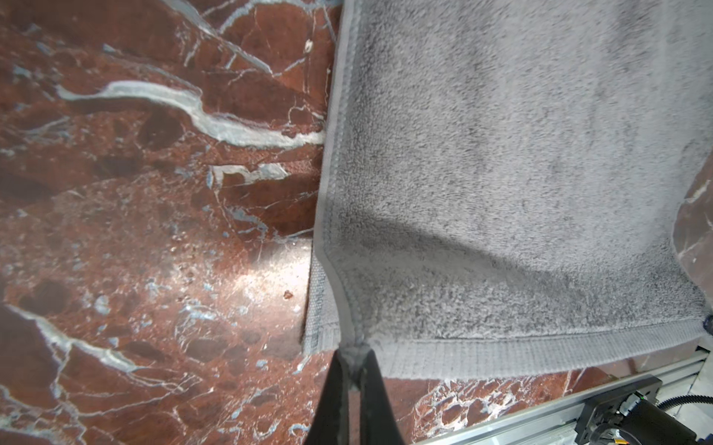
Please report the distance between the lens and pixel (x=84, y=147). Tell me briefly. Somewhere near 100 mm.
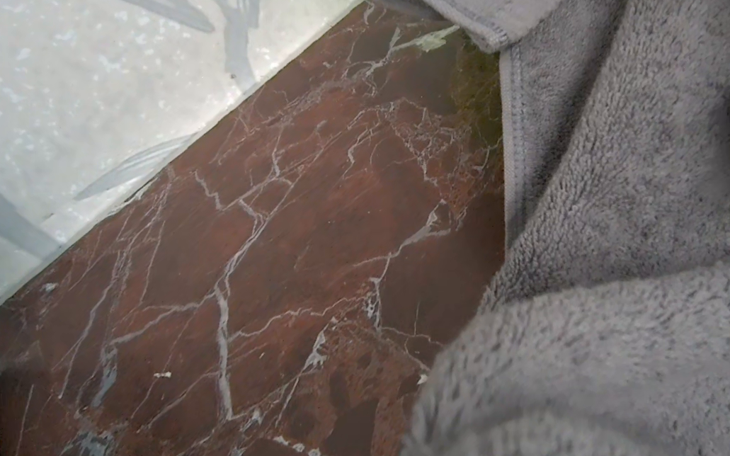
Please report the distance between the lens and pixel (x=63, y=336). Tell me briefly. Somewhere near 359 mm.
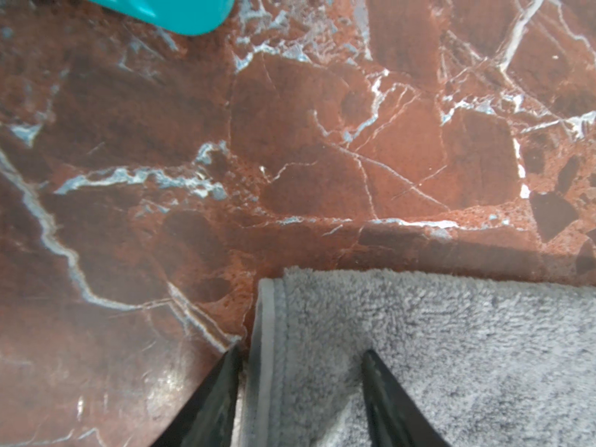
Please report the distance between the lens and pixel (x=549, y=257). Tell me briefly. Somewhere near 127 mm.
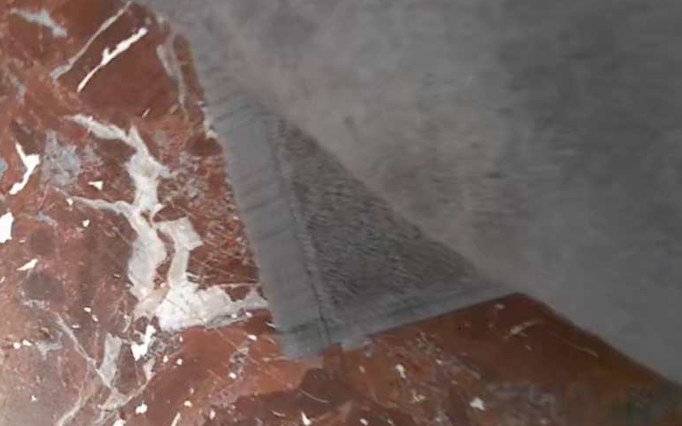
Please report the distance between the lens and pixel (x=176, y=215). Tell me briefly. Somewhere near 209 mm.
